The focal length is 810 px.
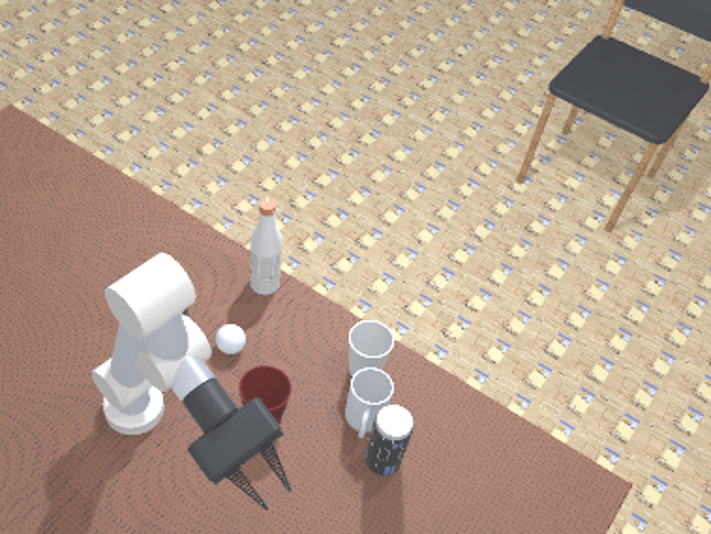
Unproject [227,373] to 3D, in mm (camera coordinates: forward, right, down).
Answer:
(1502, -240, 201)

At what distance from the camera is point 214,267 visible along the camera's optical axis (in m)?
1.664

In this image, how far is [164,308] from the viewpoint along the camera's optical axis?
1.022 meters

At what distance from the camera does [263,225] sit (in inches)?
58.98

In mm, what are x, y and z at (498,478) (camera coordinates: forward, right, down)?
(1429, 249, 372)

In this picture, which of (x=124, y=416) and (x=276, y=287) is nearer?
(x=124, y=416)

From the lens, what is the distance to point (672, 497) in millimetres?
2475

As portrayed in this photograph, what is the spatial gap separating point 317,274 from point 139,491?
160.1 centimetres

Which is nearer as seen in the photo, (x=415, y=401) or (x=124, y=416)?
(x=124, y=416)

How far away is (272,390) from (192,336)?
0.319 metres

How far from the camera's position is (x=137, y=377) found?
1262 millimetres

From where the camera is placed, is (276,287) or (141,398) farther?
(276,287)

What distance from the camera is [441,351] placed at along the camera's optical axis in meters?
2.722

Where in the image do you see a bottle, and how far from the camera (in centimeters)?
[265, 250], 152.7 centimeters

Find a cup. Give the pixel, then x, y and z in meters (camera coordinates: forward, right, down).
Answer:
[368, 343], at (1.529, 0.024, 0.145)

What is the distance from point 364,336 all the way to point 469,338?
131.3 cm

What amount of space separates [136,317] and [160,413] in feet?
1.500

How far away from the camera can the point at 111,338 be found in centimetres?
152.3

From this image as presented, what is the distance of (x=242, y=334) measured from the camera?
1.510 m

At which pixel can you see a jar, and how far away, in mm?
(389, 439), 1305 mm

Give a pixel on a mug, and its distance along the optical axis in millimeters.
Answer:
[370,390], 1481 millimeters
